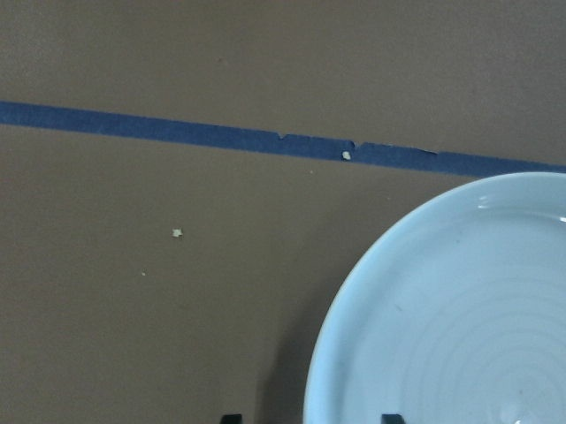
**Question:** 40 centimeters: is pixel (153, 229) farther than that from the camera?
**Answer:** no

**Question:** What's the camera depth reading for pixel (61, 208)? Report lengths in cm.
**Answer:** Roughly 16.8 centimeters from the viewpoint.

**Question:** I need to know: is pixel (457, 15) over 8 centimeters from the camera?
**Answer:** yes

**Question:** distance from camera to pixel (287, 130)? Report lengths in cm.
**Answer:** Somewhere near 17.8 centimeters.

